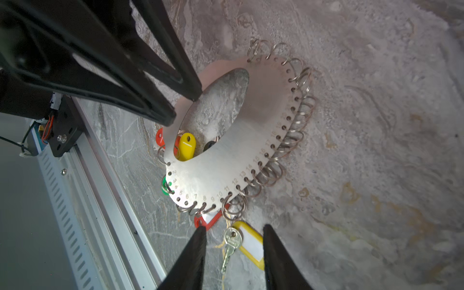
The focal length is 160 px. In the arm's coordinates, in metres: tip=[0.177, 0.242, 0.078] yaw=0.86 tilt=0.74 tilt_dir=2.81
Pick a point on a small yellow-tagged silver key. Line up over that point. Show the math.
Small yellow-tagged silver key: at (232, 241)
Going straight down, the gripper lands at: (254, 211)
Gap right in the image ≈ -0.023 m
Gap up in the image ≈ -0.027 m
Image right, in the arm's axes = (cos(yaw), sin(yaw)) = (cos(0.86), sin(0.86)) = (0.652, 0.758)
Image up, in the arm's axes = (-sin(yaw), cos(yaw)) = (-0.758, 0.652)
Move = gap right * image right + gap up * image up = -0.023 * (0.652, 0.758) + (-0.027) * (-0.758, 0.652) = (0.005, -0.035) m
Goal = tip + move = (0.177, 0.242) + (0.005, -0.035) = (0.182, 0.207) m
Length of the move = sqrt(0.005^2 + (-0.035)^2) = 0.035 m
Lined up before the move (within 0.02 m)? 0.035 >= 0.02, so no
